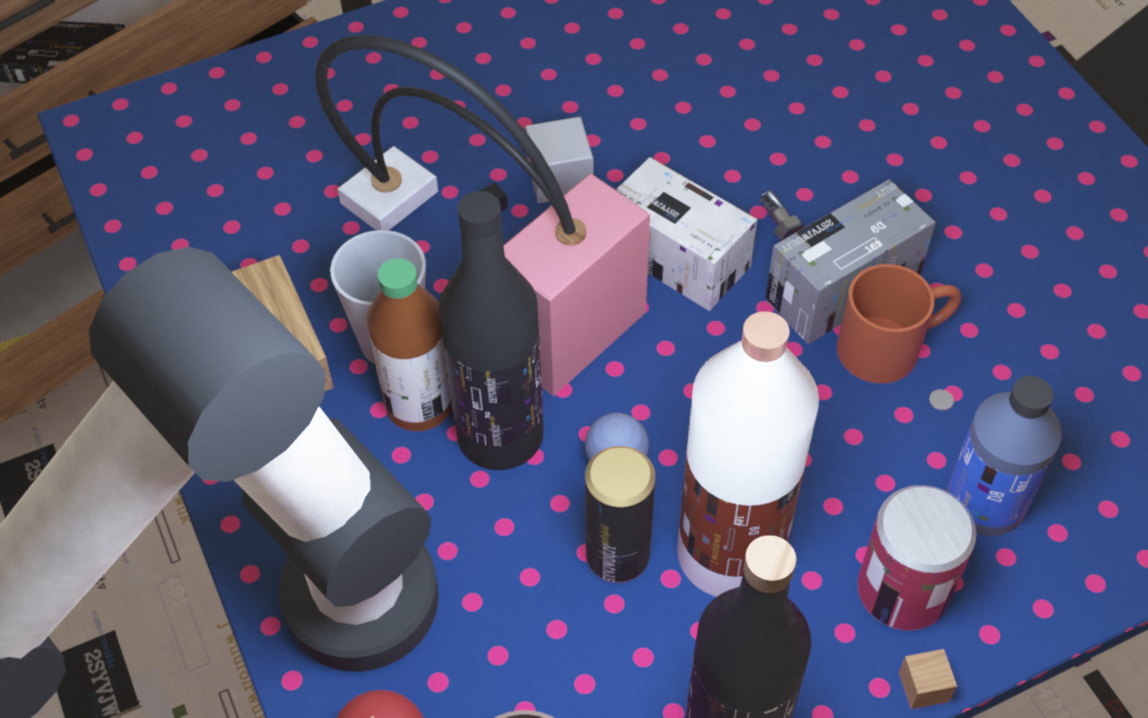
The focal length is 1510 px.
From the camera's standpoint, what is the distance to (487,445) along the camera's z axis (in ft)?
4.141

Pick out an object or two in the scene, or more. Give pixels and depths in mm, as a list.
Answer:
- bottle [1006, 456]: 1159 mm
- box [691, 233]: 1349 mm

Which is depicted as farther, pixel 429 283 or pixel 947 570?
pixel 429 283

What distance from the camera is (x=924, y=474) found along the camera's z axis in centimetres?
128.8

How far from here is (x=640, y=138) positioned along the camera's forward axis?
4.957 ft

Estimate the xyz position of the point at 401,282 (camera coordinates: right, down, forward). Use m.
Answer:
(-0.135, -0.060, 1.177)

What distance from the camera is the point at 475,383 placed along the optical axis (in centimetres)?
118.7

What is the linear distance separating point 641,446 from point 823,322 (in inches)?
8.62

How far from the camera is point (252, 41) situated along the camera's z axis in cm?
243.1

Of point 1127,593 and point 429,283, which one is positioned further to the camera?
point 429,283

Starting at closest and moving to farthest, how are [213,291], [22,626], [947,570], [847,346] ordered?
1. [213,291]
2. [22,626]
3. [947,570]
4. [847,346]

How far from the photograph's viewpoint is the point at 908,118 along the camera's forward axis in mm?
1523

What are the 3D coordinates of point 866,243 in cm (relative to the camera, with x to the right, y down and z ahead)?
(25.7, -10.1, 132.8)

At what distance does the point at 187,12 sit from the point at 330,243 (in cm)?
84.4

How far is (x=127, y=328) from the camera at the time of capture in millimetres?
852

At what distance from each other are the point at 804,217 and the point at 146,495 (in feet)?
2.462

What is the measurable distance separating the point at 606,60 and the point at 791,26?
202 mm

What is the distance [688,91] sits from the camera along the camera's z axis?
60.94 inches
